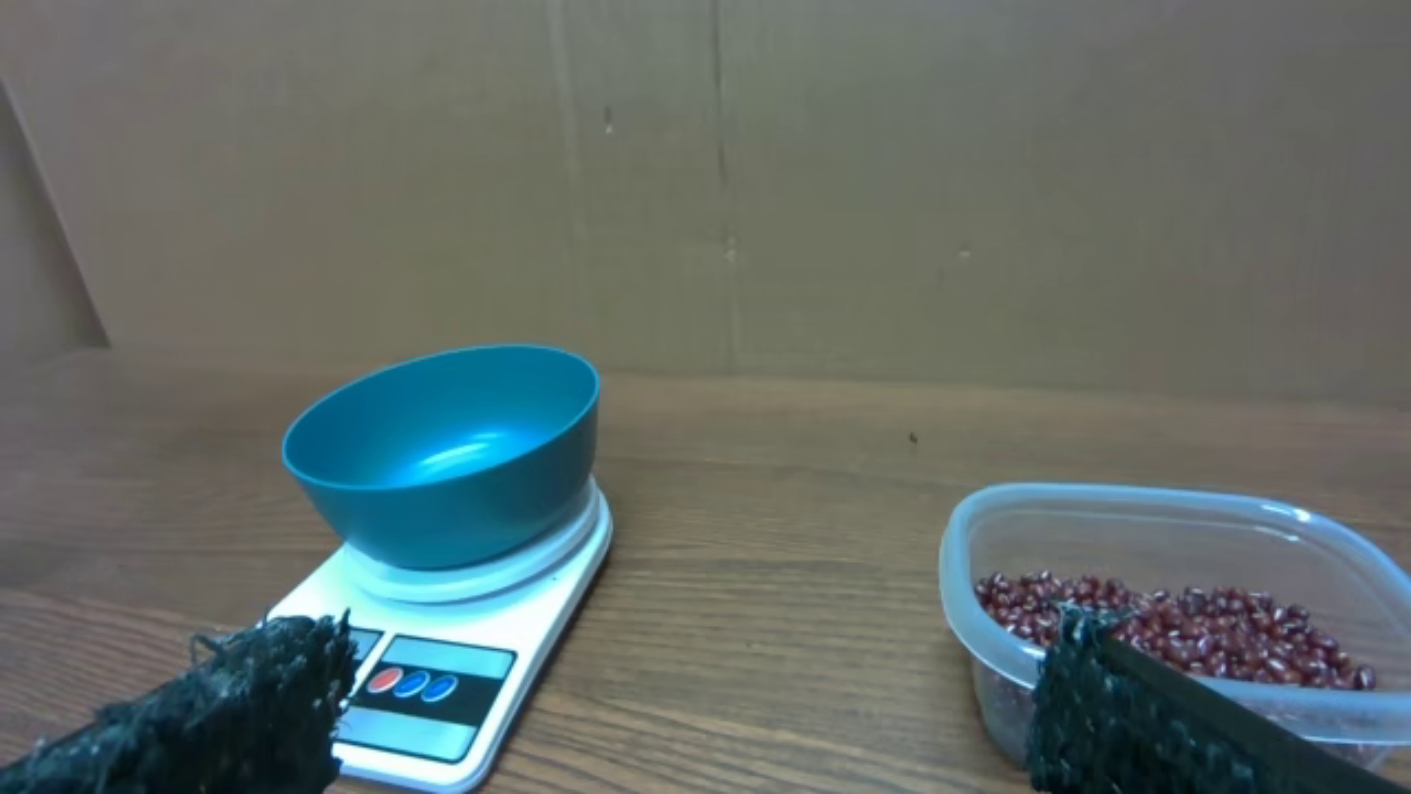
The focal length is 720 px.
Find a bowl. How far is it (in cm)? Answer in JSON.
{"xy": [437, 455], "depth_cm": 45.4}
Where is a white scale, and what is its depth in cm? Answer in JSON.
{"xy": [457, 629], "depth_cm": 34.4}
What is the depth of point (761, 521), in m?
0.445
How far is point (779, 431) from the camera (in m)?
0.550
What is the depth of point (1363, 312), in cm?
49.6
